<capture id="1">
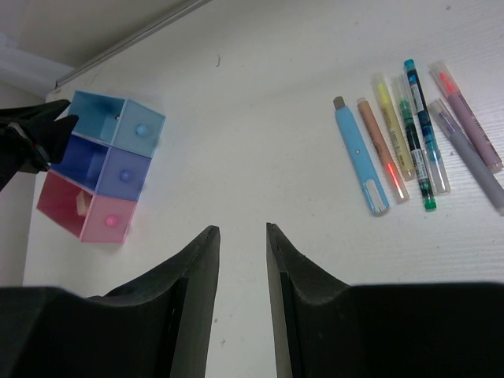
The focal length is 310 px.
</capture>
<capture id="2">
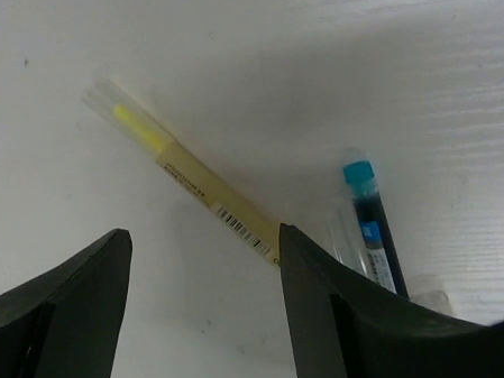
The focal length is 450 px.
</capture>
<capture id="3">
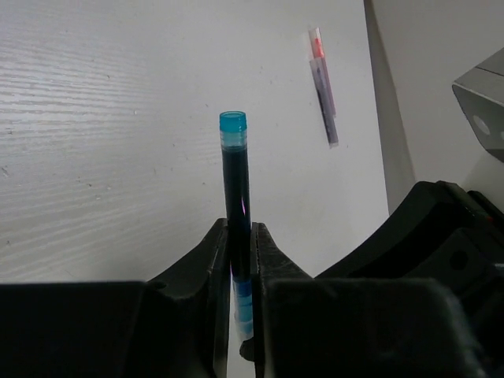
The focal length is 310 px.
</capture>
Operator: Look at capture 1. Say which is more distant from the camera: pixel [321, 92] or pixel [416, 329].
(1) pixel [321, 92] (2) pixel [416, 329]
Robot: (1) pixel [321, 92]
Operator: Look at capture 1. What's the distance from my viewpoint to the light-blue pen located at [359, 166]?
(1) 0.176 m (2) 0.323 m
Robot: (2) 0.323 m
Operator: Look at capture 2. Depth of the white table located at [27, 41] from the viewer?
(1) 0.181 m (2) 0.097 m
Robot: (1) 0.181 m
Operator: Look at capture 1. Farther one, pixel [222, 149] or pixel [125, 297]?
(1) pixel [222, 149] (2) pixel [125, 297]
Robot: (1) pixel [222, 149]
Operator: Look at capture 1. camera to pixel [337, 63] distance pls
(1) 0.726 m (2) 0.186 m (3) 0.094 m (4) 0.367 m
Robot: (4) 0.367 m
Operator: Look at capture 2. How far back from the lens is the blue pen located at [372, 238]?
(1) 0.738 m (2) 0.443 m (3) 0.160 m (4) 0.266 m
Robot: (3) 0.160 m
